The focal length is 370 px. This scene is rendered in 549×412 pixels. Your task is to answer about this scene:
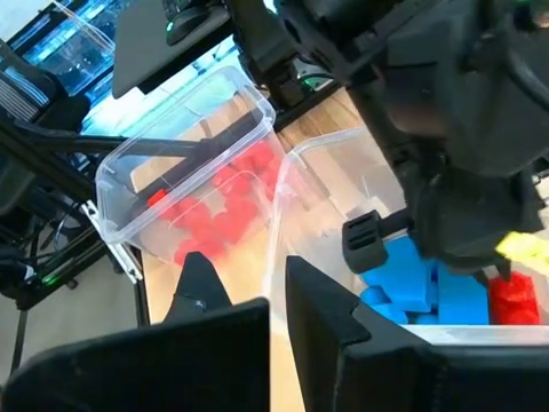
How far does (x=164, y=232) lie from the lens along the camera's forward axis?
17.98 inches

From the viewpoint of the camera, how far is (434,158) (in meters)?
0.237

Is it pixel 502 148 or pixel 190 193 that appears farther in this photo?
pixel 190 193

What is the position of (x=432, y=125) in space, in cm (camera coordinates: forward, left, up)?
(17.4, -7.2, 3.7)

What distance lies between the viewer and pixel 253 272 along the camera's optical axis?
0.492 m

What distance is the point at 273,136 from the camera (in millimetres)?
429

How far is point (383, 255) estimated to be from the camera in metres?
0.289

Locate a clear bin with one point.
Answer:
(333, 155)

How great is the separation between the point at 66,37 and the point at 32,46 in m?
0.252

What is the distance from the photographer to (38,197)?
2.454m

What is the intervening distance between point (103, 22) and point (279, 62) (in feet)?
8.927

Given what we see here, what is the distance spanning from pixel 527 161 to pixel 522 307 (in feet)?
0.595

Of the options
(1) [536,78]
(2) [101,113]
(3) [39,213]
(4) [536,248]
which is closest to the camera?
(1) [536,78]

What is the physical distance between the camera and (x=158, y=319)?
52.2 cm

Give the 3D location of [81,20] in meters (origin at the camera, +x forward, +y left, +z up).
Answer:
(2.572, 1.384, 1.334)

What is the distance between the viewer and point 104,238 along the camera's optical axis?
430mm

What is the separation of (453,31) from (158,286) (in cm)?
51.4

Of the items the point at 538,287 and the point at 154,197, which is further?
the point at 154,197
